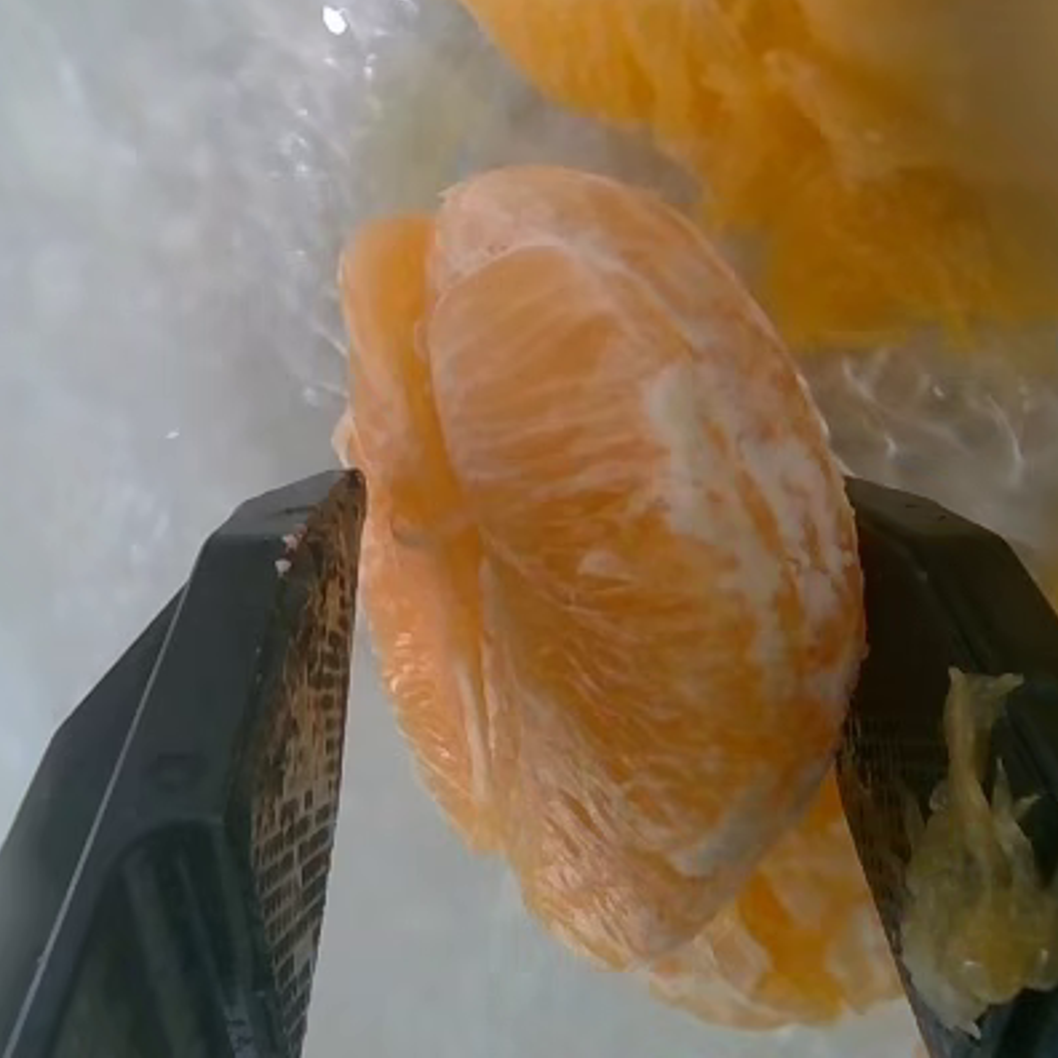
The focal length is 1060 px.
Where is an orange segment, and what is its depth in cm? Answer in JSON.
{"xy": [613, 597], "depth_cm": 7.6}
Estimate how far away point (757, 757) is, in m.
0.075
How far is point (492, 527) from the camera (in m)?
0.085
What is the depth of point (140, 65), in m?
0.153
